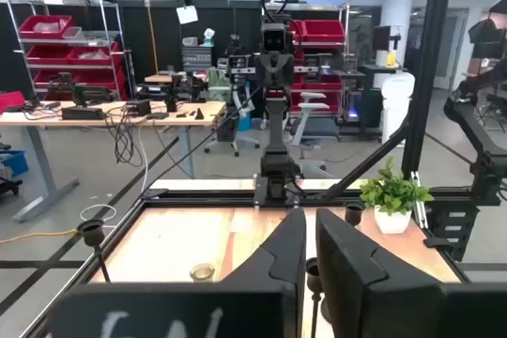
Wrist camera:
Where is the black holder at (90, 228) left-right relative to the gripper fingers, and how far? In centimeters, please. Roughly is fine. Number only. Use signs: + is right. -27
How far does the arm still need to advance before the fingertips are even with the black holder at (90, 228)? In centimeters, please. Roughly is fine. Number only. 26
